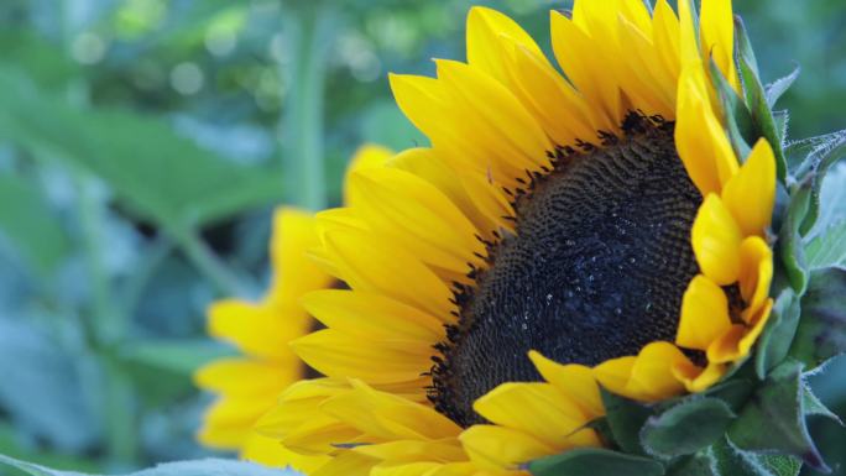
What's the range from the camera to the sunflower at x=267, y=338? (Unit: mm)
954 mm

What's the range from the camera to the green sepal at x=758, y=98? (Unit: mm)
517 mm

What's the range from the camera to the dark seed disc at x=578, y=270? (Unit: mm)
561 mm

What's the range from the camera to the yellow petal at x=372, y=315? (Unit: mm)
582 mm

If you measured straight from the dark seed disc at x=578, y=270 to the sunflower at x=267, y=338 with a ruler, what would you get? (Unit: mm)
411 mm

